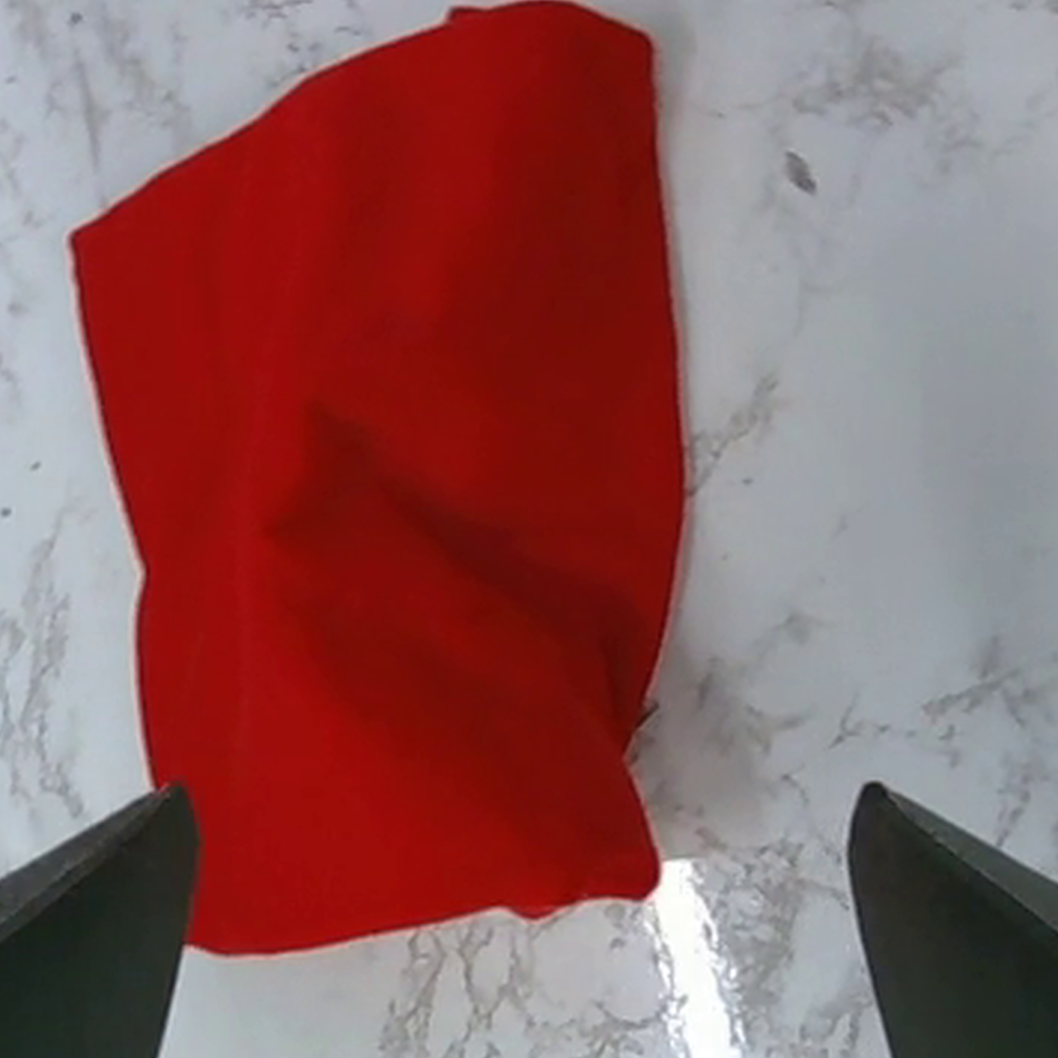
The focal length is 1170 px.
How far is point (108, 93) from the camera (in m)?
0.42
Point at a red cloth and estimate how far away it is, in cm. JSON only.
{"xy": [382, 356], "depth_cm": 29.4}
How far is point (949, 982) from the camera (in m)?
0.12
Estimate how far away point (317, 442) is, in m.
0.29
